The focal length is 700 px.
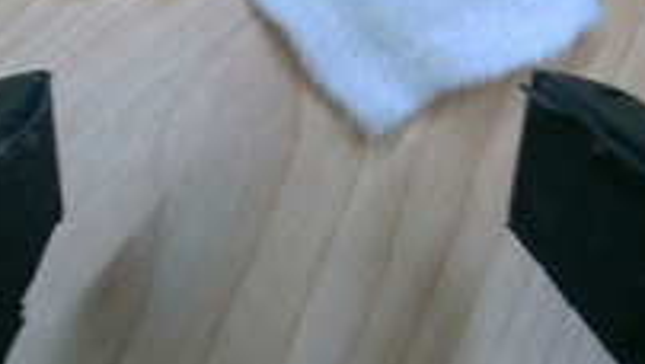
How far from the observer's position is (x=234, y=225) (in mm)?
119

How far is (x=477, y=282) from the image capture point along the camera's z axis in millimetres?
121

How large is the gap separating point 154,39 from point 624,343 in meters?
0.094

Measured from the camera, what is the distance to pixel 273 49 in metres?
0.134

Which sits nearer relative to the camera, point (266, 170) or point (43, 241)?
point (43, 241)

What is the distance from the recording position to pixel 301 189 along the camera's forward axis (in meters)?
0.123

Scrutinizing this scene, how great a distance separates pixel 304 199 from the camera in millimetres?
123

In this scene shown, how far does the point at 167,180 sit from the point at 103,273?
1.9 centimetres

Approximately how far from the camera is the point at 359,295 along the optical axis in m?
0.117

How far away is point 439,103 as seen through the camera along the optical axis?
0.436 ft

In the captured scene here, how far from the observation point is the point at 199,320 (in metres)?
0.113

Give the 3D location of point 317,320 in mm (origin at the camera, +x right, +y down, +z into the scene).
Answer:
(-1, 22, 115)

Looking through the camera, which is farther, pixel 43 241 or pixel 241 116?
pixel 241 116

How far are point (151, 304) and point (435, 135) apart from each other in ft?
0.194

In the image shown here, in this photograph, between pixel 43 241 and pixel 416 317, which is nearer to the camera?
pixel 43 241

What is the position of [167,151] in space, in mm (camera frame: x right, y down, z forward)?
(-28, -5, 123)

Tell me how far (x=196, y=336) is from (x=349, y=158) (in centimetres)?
4.1

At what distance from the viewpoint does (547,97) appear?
9.5cm

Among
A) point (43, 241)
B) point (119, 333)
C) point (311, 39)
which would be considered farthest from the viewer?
point (311, 39)

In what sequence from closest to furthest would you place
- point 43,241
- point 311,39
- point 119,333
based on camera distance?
point 43,241 → point 119,333 → point 311,39

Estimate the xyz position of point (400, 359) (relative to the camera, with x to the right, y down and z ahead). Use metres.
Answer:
(0.012, 0.028, 0.114)

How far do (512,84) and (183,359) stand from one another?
0.260ft

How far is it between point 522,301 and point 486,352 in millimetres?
11
